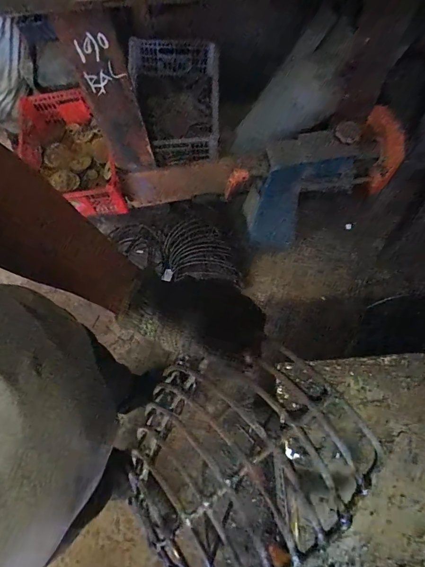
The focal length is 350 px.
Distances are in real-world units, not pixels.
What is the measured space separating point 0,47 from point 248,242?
1.047 metres

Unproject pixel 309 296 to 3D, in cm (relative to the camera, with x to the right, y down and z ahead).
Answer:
(35.6, 4.6, 130.0)

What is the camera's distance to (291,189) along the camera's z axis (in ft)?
3.472

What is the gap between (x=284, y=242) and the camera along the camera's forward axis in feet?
4.113

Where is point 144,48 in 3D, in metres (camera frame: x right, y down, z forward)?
(-0.241, -0.834, 1.253)

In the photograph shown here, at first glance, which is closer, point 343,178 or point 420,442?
point 420,442

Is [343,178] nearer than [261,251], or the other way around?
[343,178]

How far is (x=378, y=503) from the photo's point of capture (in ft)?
0.859

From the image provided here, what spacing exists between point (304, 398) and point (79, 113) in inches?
51.92

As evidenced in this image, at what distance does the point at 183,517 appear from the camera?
0.844ft

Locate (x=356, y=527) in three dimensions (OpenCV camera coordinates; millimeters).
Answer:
(105, 178, 257)

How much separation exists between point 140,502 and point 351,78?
899 millimetres

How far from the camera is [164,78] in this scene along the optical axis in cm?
134.2

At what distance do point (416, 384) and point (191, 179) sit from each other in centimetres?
102.4

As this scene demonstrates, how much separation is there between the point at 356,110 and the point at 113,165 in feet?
2.374

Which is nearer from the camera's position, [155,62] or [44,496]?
[44,496]

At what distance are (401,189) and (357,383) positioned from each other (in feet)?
3.486

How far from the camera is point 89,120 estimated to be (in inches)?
49.95

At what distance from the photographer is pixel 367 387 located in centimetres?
28.5

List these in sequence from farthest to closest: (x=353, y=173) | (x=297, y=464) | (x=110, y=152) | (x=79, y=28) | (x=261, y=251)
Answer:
(x=261, y=251), (x=110, y=152), (x=353, y=173), (x=79, y=28), (x=297, y=464)

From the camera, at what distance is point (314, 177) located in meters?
0.994

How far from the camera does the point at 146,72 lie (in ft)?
4.485

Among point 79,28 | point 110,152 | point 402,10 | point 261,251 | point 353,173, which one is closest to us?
point 402,10
